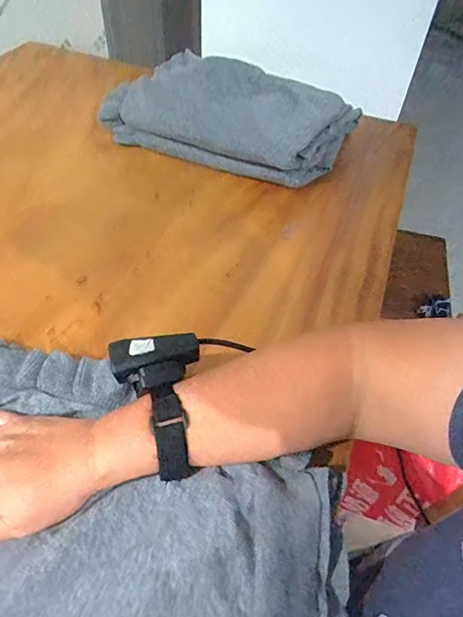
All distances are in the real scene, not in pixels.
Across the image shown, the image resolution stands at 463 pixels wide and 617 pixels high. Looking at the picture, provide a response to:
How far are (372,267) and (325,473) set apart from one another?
0.282 meters

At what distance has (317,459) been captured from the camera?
368 millimetres

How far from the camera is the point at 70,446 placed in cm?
32.2

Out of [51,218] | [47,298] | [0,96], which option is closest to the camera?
[47,298]

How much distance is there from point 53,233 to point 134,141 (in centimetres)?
20.2

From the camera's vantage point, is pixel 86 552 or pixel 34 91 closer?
pixel 86 552

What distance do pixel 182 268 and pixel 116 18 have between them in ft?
2.769

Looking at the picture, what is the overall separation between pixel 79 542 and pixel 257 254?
1.134 feet

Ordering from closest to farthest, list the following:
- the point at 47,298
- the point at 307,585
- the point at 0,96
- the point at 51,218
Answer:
the point at 307,585 < the point at 47,298 < the point at 51,218 < the point at 0,96

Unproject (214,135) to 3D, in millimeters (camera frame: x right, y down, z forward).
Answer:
(-24, -233, 591)

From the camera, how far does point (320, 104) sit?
22.41 inches

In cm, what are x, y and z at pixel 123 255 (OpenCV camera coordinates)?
(-12.9, -6.3, 52.4)

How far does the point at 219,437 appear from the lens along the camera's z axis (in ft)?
1.041

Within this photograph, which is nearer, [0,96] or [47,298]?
[47,298]

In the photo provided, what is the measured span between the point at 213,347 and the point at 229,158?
33.4cm

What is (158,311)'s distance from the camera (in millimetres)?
462

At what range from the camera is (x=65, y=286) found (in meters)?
0.484

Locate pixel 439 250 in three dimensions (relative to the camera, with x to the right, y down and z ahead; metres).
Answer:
(0.414, -0.116, 0.875)

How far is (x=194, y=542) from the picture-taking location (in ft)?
0.965

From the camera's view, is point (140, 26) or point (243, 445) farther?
point (140, 26)

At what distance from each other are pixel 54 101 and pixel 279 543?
81.6 centimetres

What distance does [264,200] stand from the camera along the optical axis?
0.582m

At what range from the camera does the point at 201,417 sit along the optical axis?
1.041 feet
